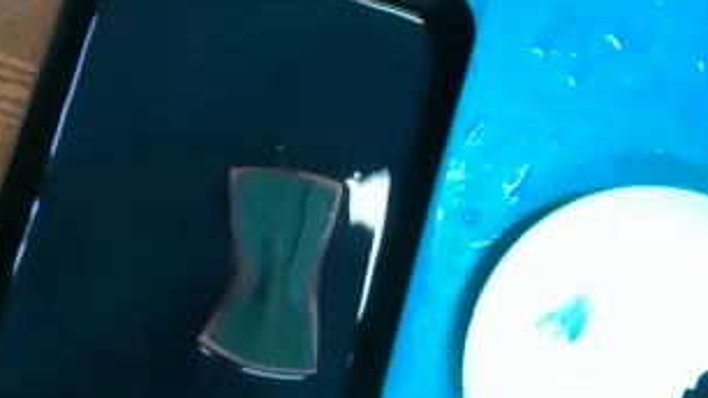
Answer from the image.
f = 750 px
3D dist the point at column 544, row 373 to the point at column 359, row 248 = 11.4 centimetres
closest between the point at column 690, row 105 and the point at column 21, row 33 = the point at column 21, row 33
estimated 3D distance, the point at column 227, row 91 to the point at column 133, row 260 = 9.3 centimetres
